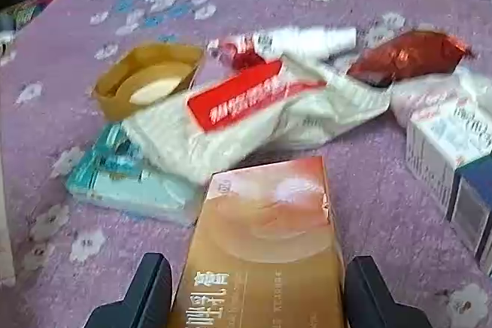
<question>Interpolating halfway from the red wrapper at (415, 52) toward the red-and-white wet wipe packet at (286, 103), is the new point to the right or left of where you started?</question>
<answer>Left</answer>
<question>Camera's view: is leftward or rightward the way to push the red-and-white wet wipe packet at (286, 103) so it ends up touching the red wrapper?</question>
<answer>Rightward</answer>
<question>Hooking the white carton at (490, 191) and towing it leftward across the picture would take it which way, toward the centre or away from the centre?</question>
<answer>Toward the centre</answer>
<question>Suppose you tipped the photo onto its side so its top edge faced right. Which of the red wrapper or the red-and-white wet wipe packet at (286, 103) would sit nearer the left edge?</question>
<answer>The red-and-white wet wipe packet</answer>
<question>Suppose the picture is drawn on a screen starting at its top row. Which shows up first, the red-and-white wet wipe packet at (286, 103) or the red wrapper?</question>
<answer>The red wrapper</answer>
